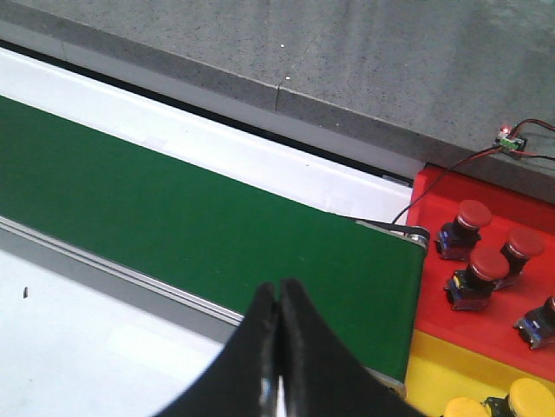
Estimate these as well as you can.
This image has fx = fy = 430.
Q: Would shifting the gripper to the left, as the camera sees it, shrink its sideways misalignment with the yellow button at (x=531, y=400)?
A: no
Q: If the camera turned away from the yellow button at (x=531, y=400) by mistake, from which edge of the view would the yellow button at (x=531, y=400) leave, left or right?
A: right
